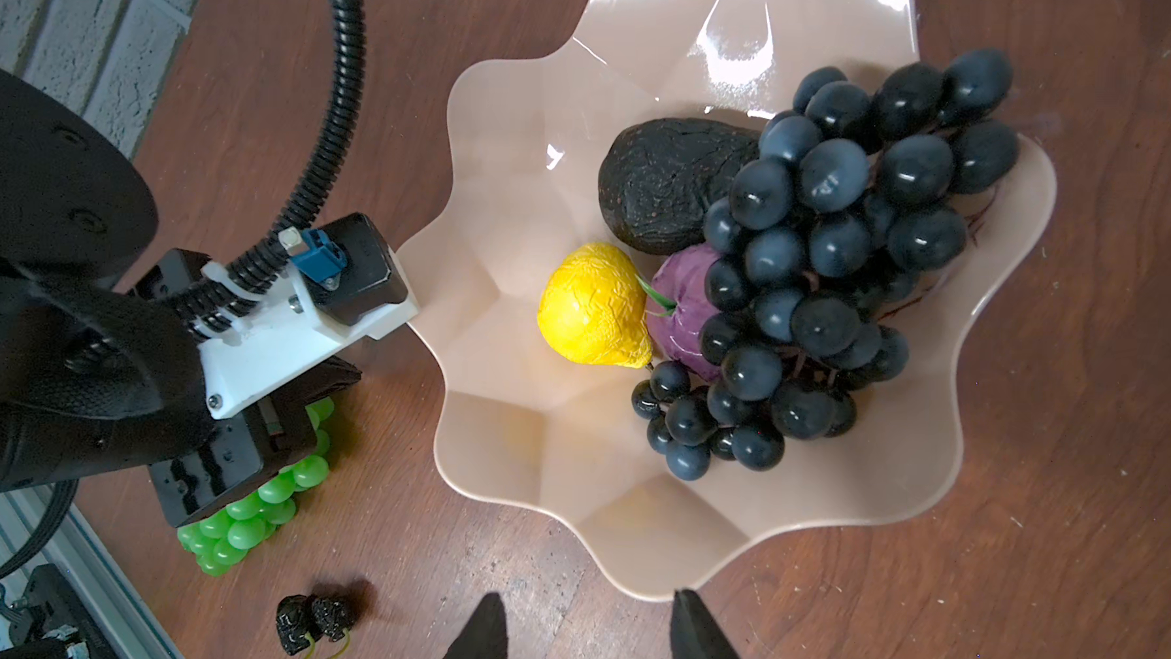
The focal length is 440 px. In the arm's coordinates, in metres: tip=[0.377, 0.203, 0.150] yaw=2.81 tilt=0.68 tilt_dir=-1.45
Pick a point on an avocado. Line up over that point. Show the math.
Avocado: pixel (673, 164)
Spot straight below the gripper: (660, 527)
Gap right in the picture ≈ 0.012 m
Gap up in the picture ≈ 0.141 m
Picture right, in the arm's axes = (cos(yaw), sin(yaw)) = (cos(2.81), sin(2.81)) = (-0.946, 0.326)
Picture up, in the arm's axes = (-sin(yaw), cos(yaw)) = (-0.326, -0.946)
Move = gap right × picture right + gap up × picture up = 0.012 × (-0.946, 0.326) + 0.141 × (-0.326, -0.946) = (-0.057, -0.129) m
Target = tip + move = (0.377, 0.203) + (-0.057, -0.129) = (0.320, 0.074) m
Distance to move = √((-0.057)² + (-0.129)²) = 0.141 m
Already lined up (within 0.02 m)? 0.141 ≥ 0.02, so no
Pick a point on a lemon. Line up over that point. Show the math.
Lemon: pixel (590, 319)
Spot straight below the gripper: (660, 527)
Gap right in the picture ≈ -0.029 m
Gap up in the picture ≈ 0.084 m
Picture right, in the arm's axes = (cos(yaw), sin(yaw)) = (cos(2.81), sin(2.81)) = (-0.946, 0.326)
Picture up, in the arm's axes = (-sin(yaw), cos(yaw)) = (-0.326, -0.946)
Move = gap right × picture right + gap up × picture up = -0.029 × (-0.946, 0.326) + 0.084 × (-0.326, -0.946) = (0.000, -0.089) m
Target = tip + move = (0.377, 0.203) + (0.000, -0.089) = (0.377, 0.114) m
Distance to move = √(0.000² + (-0.089)²) = 0.089 m
Already lined up (within 0.02 m)? 0.089 ≥ 0.02, so no
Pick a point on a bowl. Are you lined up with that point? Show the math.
Bowl: pixel (673, 50)
Spot straight below the gripper: (660, 527)
Gap right in the picture ≈ 0.011 m
Gap up in the picture ≈ 0.207 m
Picture right, in the arm's axes = (cos(yaw), sin(yaw)) = (cos(2.81), sin(2.81)) = (-0.946, 0.326)
Picture up, in the arm's axes = (-sin(yaw), cos(yaw)) = (-0.326, -0.946)
Move = gap right × picture right + gap up × picture up = 0.011 × (-0.946, 0.326) + 0.207 × (-0.326, -0.946) = (-0.078, -0.192) m
Target = tip + move = (0.377, 0.203) + (-0.078, -0.192) = (0.299, 0.011) m
Distance to move = √((-0.078)² + (-0.192)²) = 0.207 m
Lined up (within 0.02 m)? 0.207 ≥ 0.02, so no
